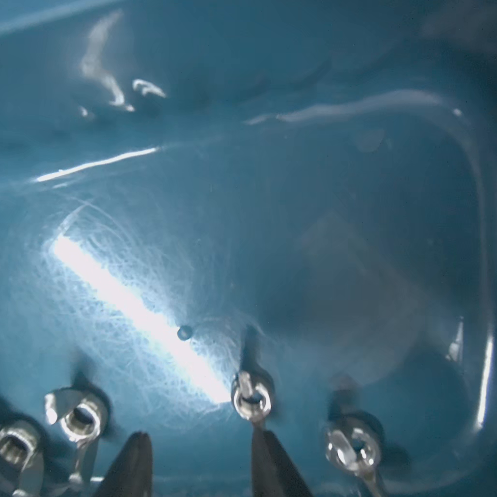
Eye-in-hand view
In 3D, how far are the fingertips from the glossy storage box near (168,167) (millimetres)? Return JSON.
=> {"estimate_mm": 80}
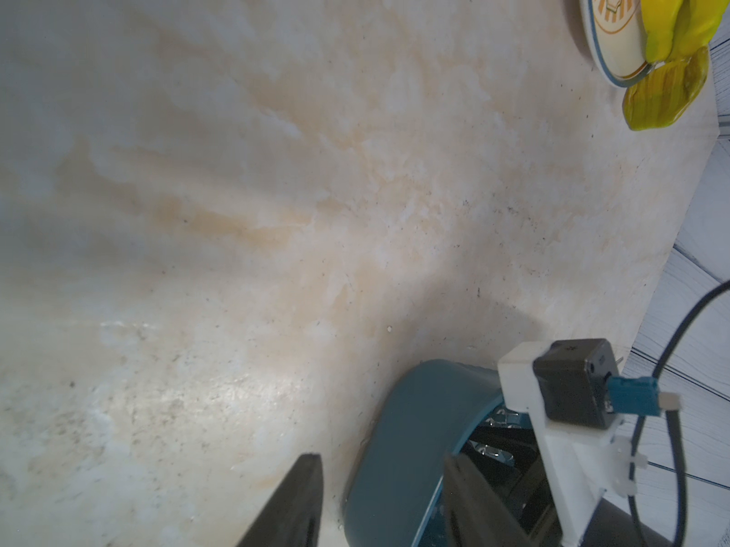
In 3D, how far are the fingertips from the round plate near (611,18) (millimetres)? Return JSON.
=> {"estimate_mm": 331}
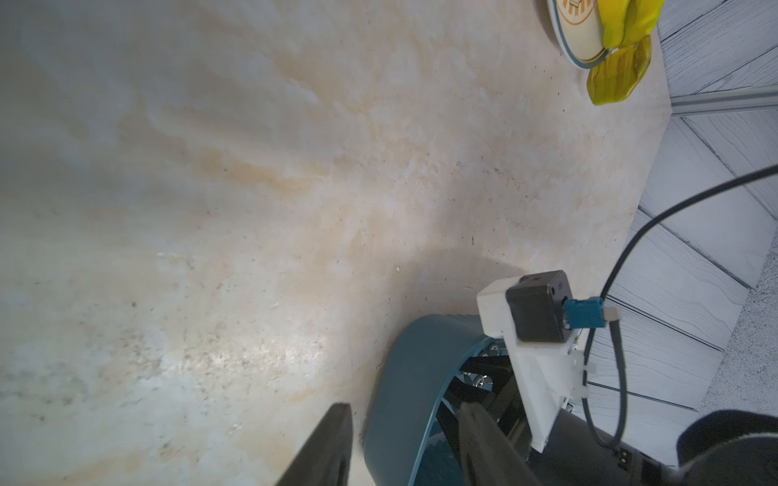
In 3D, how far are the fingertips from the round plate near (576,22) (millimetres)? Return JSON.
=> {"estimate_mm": 344}
